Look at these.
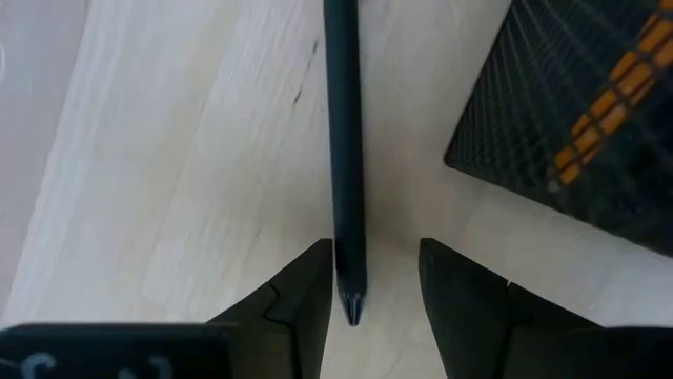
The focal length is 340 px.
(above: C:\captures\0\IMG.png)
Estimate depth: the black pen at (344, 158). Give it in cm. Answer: about 10.4 cm
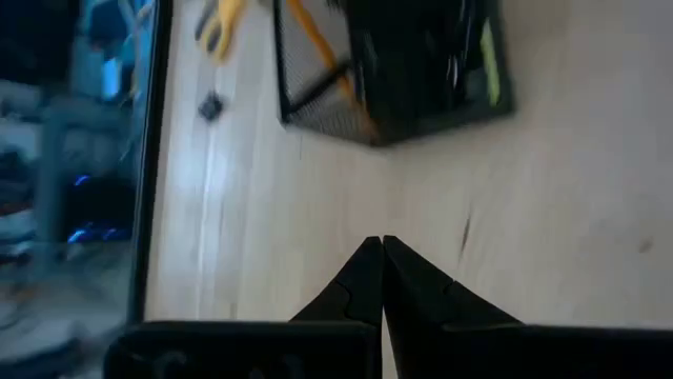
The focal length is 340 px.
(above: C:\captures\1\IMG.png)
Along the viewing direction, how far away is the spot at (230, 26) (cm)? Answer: about 40.9 cm
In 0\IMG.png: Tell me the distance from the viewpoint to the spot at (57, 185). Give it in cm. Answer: about 11.9 cm
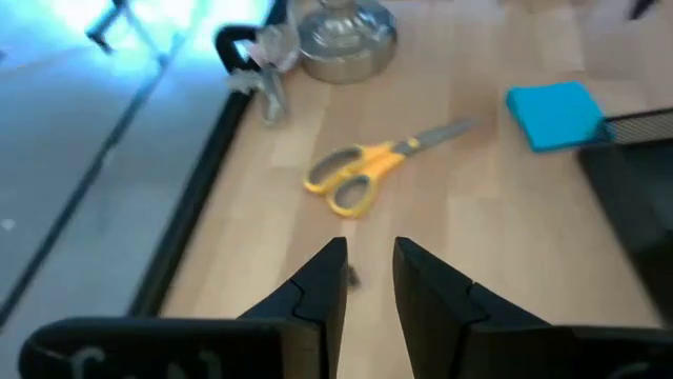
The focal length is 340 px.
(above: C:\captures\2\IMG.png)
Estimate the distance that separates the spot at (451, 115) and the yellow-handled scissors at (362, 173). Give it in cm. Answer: about 12.2 cm
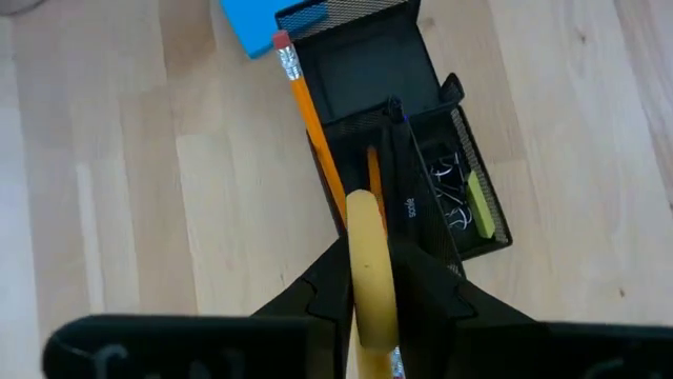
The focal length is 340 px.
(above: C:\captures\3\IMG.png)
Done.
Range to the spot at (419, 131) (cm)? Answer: about 26.3 cm
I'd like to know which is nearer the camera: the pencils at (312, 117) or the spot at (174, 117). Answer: the pencils at (312, 117)
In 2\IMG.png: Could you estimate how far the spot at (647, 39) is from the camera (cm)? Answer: about 37.7 cm
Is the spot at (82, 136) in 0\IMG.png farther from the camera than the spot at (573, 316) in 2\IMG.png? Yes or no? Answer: no
